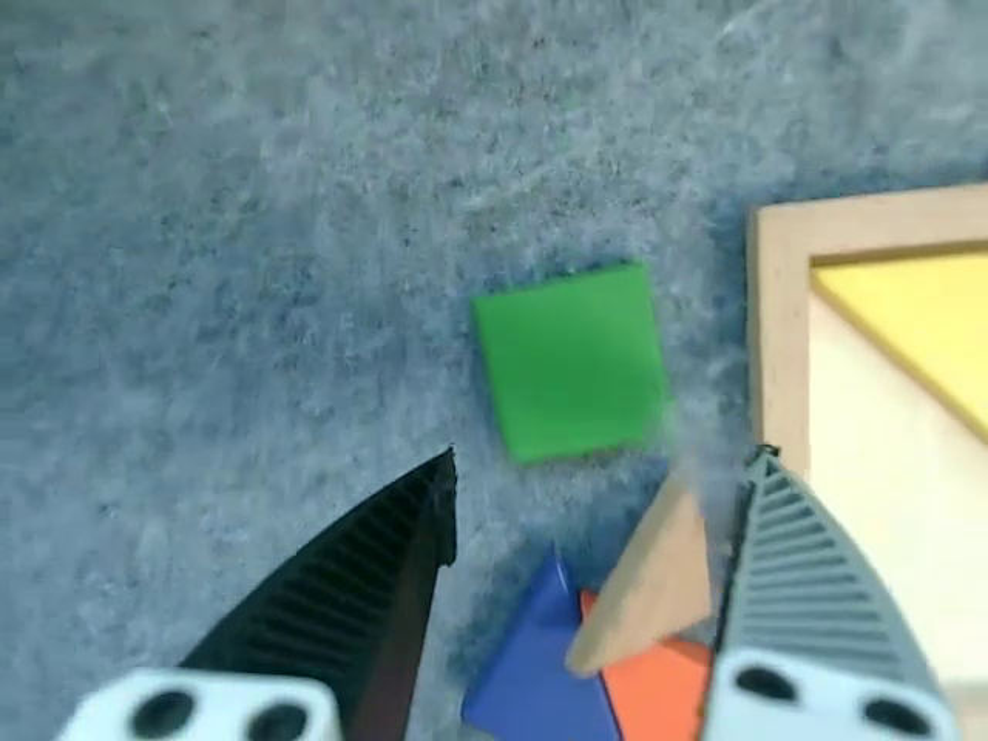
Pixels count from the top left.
<question>Which of the blue triangle or the green square survives longer if the picture is cropped upward from its bottom?</question>
<answer>the green square</answer>
<question>If y coordinates were measured upward from the bottom edge of the photo, which of the green square or the blue triangle would have the larger y?</question>
<answer>the green square</answer>
